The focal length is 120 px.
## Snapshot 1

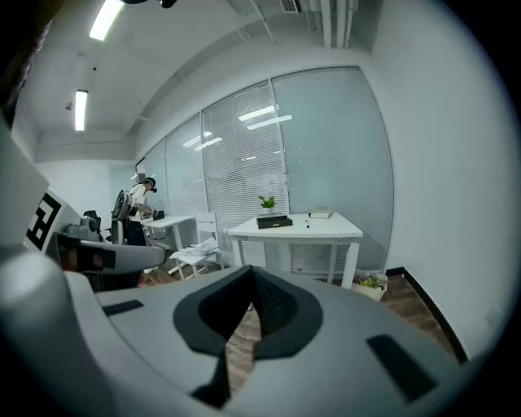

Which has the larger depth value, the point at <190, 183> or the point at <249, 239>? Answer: The point at <190, 183>
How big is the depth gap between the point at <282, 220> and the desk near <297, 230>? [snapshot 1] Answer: 25.9 cm
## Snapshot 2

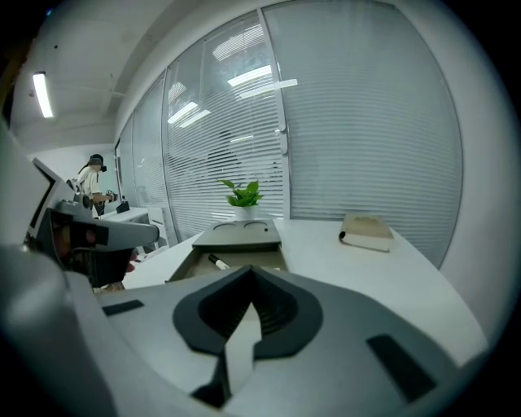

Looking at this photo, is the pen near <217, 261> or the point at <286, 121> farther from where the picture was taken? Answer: The point at <286, 121>
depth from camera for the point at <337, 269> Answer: 23.5 cm
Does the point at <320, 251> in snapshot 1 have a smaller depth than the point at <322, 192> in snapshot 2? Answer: No
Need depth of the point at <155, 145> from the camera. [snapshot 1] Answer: 201.5 cm
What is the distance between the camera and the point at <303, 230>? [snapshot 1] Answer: 67.7 cm
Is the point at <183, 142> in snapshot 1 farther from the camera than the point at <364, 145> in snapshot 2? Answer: Yes
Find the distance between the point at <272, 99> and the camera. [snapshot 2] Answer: 50.7 cm
